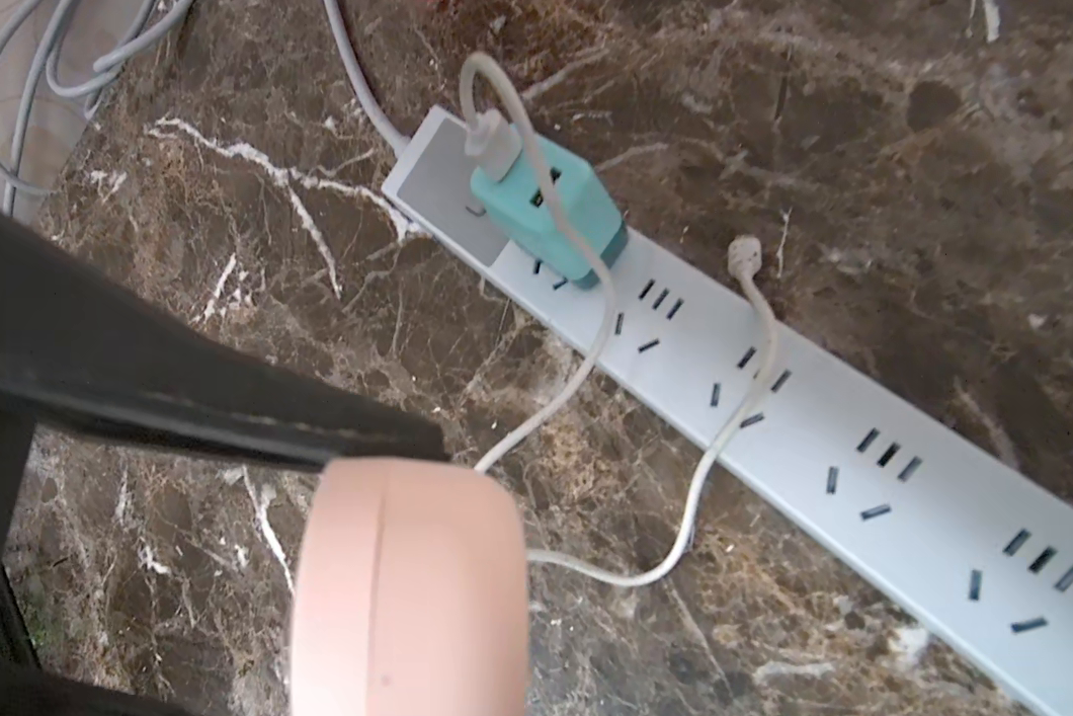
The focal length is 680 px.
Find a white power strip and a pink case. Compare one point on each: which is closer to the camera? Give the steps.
White power strip: pixel (982, 555), depth ~ 18.0 cm
Pink case: pixel (409, 601), depth ~ 7.0 cm
Depths: 7.0 < 18.0
Closer to the camera: pink case
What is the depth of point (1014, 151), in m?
0.220
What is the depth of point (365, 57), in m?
0.376
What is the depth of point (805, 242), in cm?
24.6
